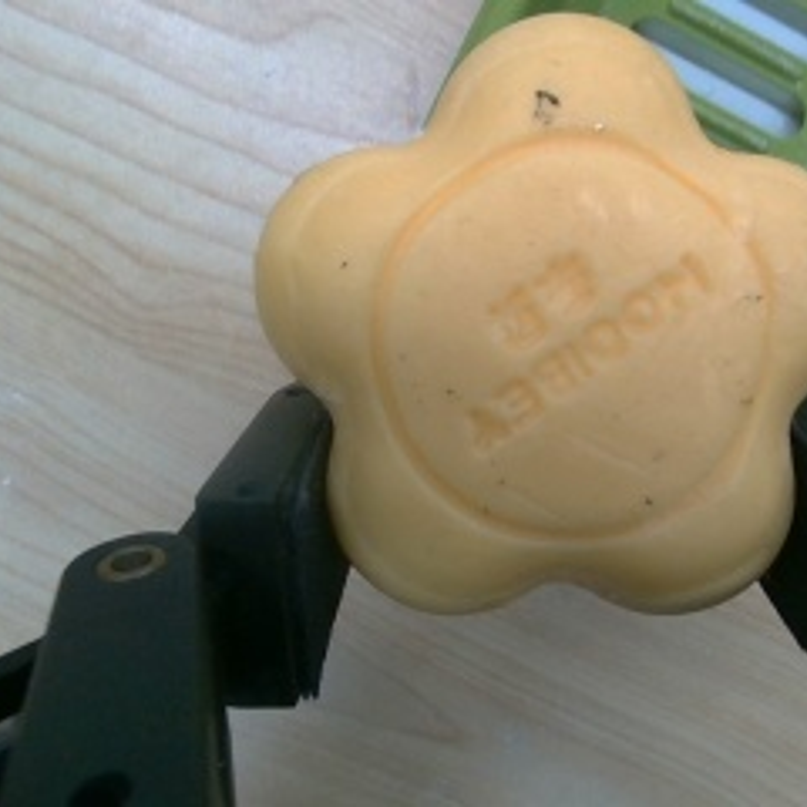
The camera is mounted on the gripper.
(1) To tow the flower-shaped orange soap bar toward the nearer side edge of the picture, do you pull it right?
Solution: yes
(2) Taking x to grow rightward, would the offset dx = x_object - x_centre for the flower-shaped orange soap bar be negative or positive?
Solution: positive
